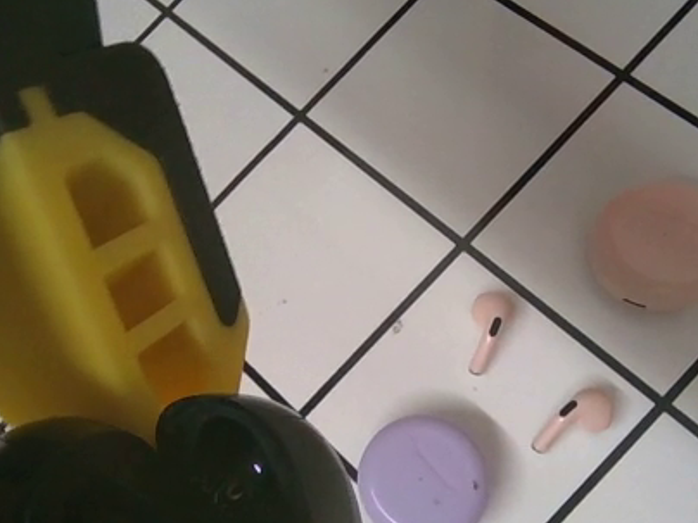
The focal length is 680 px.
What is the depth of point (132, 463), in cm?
8.2
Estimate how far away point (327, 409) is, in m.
0.281
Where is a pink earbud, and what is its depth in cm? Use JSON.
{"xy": [591, 406], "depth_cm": 25.2}
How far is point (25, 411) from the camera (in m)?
0.100
